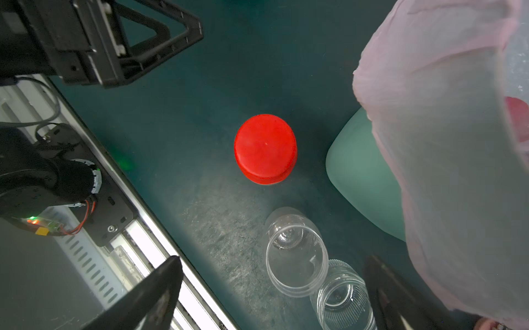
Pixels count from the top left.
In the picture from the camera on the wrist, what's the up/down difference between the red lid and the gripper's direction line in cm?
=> 1.2 up
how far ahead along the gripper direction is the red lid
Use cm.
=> 11.4
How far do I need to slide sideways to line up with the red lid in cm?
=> 0.6 to the left
